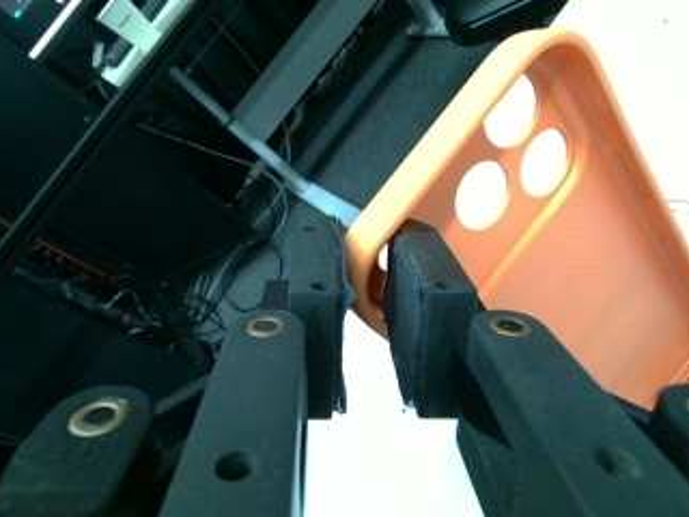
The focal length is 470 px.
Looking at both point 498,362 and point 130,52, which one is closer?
point 498,362

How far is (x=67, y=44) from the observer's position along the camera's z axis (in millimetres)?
1179

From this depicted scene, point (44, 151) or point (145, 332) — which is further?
point (145, 332)

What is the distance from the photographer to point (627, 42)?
0.304 meters

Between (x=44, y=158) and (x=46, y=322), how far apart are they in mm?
491

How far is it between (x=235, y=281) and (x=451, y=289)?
161.0 cm

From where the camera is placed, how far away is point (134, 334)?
1276 mm

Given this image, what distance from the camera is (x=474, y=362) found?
0.074 meters

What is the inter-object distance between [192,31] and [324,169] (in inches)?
35.62

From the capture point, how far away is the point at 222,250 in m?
1.668

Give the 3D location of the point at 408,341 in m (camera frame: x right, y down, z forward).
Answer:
(0.012, 0.015, 0.087)

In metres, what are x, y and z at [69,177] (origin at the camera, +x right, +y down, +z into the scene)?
(-0.452, -0.133, 0.755)

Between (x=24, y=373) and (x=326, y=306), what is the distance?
1273 mm

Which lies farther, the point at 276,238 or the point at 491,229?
the point at 276,238

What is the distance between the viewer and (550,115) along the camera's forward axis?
0.101 metres

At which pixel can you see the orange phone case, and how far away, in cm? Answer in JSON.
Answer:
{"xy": [565, 216], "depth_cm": 11.5}

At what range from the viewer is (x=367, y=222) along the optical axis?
3.78 inches

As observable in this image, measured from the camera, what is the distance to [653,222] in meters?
0.123
